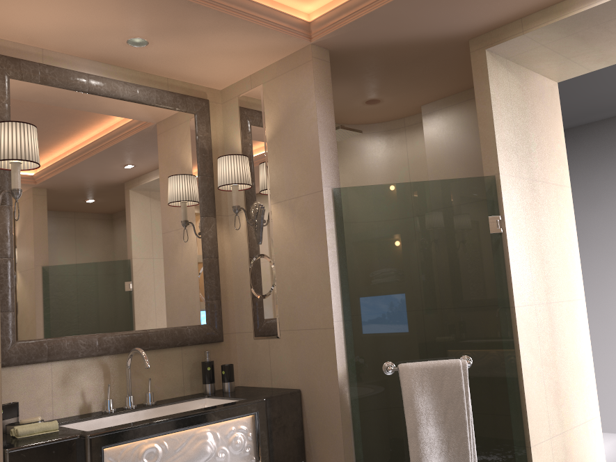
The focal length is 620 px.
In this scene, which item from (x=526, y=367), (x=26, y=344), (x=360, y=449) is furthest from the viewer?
(x=360, y=449)

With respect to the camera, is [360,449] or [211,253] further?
[360,449]

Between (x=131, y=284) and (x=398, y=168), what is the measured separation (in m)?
2.10

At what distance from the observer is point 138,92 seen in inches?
122

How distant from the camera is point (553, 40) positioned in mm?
2948

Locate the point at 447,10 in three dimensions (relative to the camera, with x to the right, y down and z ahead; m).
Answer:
(0.62, -0.98, 2.74)

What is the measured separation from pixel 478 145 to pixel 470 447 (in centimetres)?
183

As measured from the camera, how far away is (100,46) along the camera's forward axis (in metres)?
2.85

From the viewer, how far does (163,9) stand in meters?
2.56

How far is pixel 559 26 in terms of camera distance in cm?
279

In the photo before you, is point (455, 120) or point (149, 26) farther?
point (455, 120)

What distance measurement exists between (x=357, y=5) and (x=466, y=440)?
198 cm

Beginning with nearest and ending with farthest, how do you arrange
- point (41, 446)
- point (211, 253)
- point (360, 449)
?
point (41, 446) → point (211, 253) → point (360, 449)

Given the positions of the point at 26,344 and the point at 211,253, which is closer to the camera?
the point at 26,344

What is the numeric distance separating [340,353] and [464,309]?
3581 mm

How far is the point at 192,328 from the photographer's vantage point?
312cm

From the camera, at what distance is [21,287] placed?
8.55 ft

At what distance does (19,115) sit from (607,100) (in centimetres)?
413

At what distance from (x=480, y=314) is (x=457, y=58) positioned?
11.2 ft

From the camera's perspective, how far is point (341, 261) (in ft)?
18.5

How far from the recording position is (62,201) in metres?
2.78

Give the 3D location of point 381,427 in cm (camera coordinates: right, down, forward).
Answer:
(69, 185, 578)

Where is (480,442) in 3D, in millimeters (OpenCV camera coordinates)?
(1610, 1970, 5696)
